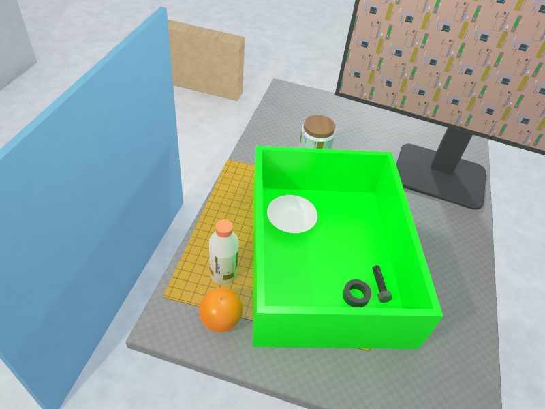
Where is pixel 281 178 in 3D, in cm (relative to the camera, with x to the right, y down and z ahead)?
(1.9, -6.0, 103.5)

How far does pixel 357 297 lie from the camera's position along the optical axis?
88.0 cm

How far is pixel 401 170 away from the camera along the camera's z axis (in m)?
1.136

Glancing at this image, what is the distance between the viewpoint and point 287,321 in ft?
2.400

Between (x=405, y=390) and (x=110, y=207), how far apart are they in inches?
37.41

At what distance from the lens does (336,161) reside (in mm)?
1002

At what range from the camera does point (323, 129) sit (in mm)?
1015

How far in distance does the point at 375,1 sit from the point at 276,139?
1.356ft

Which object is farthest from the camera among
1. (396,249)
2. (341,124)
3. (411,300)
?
(341,124)

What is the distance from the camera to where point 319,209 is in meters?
1.028

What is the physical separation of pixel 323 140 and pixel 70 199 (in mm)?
636

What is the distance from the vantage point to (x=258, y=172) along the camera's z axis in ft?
3.030

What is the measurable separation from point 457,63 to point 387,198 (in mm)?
309

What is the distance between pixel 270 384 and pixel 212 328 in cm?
13.4

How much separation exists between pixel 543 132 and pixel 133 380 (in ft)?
4.351

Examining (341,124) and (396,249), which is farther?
(341,124)

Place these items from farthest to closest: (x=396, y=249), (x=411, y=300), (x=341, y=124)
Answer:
(x=341, y=124), (x=396, y=249), (x=411, y=300)

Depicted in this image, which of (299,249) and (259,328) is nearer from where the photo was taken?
(259,328)

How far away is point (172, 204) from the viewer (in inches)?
72.44

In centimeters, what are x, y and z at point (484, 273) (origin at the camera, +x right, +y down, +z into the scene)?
(44.4, 14.3, 95.4)

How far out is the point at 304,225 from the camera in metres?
0.986

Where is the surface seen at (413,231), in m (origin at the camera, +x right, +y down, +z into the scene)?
(0.264, 0.050, 0.851)

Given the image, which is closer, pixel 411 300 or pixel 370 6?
pixel 411 300
